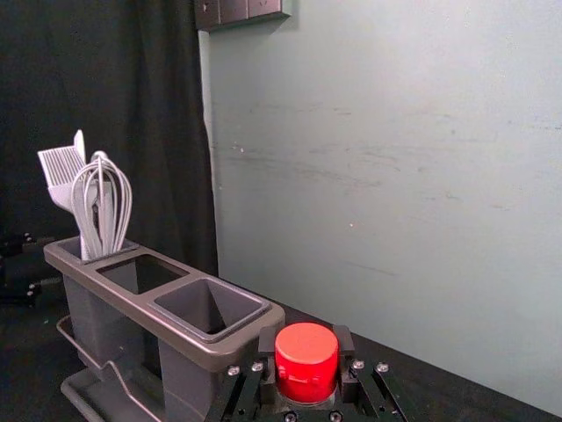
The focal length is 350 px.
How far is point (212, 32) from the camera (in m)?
0.854
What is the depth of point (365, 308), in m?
0.764
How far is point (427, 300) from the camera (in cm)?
67.6
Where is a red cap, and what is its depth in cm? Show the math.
Pixel: (306, 360)
Edge pixels: (307, 322), (307, 403)
Apparent span = 403 − 322 = 81 px
Physical span ≈ 3.0 cm
Distance from the camera = focal length × physical span / apparent span = 350 × 3.0 / 81 = 13.0 cm
